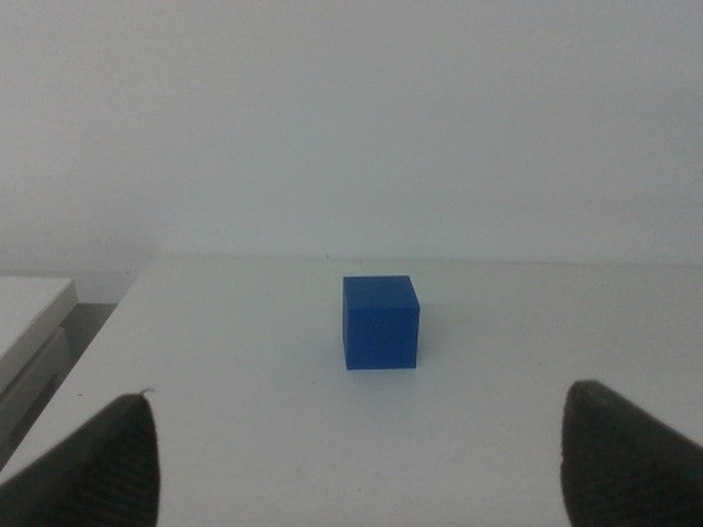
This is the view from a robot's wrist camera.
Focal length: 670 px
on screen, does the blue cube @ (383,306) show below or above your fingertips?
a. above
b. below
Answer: a
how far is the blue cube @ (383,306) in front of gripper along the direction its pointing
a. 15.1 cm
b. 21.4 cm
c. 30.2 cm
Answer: c
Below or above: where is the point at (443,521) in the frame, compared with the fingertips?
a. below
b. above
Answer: a
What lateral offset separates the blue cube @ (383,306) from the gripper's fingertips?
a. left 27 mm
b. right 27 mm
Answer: b
